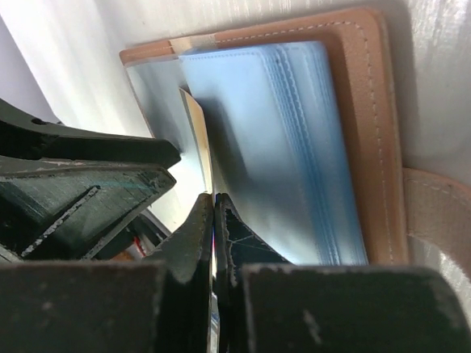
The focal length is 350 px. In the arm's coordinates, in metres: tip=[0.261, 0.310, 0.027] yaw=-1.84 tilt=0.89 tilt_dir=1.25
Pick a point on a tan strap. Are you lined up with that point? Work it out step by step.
Tan strap: at (454, 221)
Where the gripper would land, going straight down: (233, 187)
Gap right in the picture: about 0.070 m
Gap up in the picture: about 0.054 m (measured in the arm's xy plane; from this camera angle, the point appears below the landing spot)
Picture right, in the arm's axes = (cos(yaw), sin(yaw)) = (cos(-1.84), sin(-1.84)) = (-0.266, -0.964)
Picture up, in the arm's axes = (-sin(yaw), cos(yaw)) = (0.964, -0.266)
Move = gap right * picture right + gap up * picture up = 0.070 * (-0.266, -0.964) + 0.054 * (0.964, -0.266) = (0.033, -0.082) m
New position = tip + move = (0.261, 0.310) + (0.033, -0.082) = (0.294, 0.228) m
Distance to move = sqrt(0.033^2 + (-0.082)^2) = 0.088 m
Lined up (within 0.02 m)? 0.088 >= 0.02, so no
